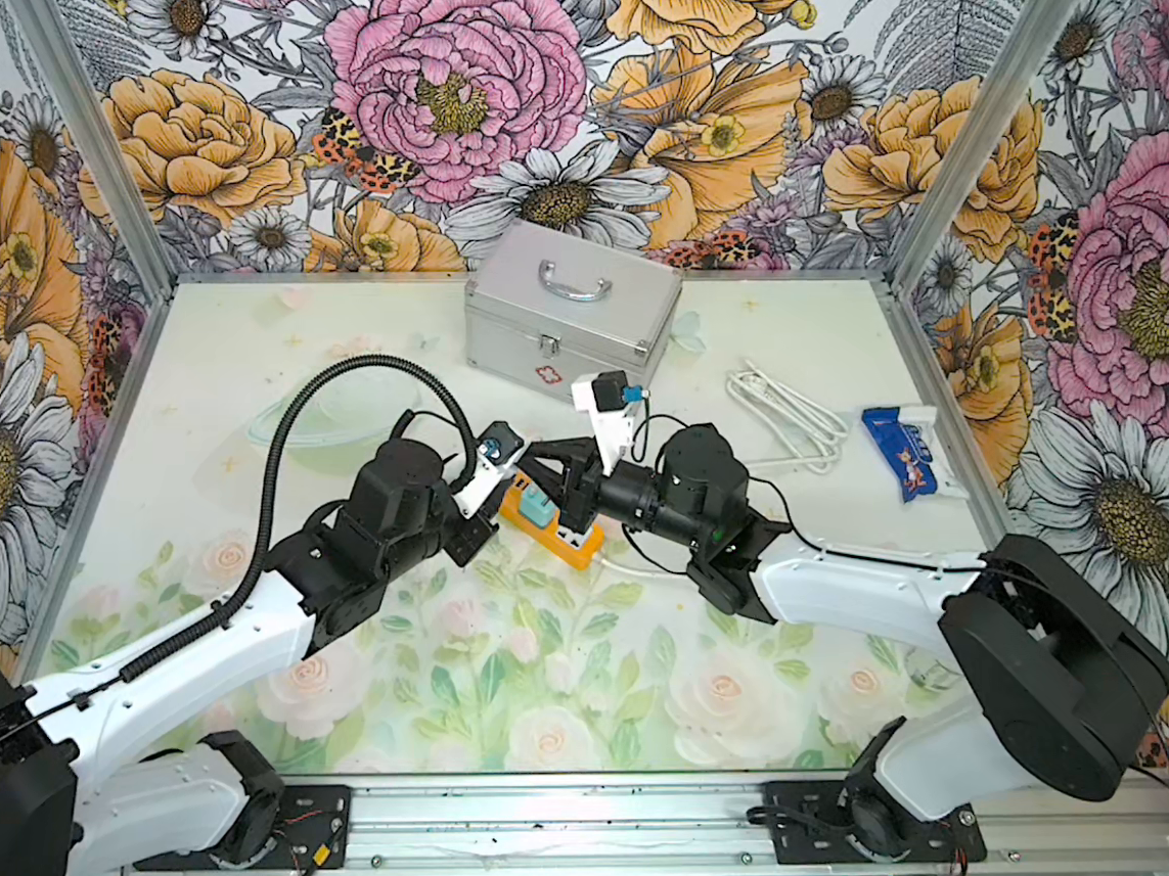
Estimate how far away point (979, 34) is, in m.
0.97
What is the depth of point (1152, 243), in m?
0.80
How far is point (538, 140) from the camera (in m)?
1.08
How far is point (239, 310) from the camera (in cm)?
121.2
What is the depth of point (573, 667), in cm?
85.3
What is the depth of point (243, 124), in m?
1.06
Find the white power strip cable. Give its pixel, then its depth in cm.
(811, 434), 103.1 cm
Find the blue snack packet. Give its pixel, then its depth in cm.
(906, 449), 99.6 cm
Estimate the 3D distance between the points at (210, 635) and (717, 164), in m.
0.90
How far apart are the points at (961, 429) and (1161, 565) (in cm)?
34.2
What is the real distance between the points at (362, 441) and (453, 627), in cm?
29.0
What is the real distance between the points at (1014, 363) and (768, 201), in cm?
39.3
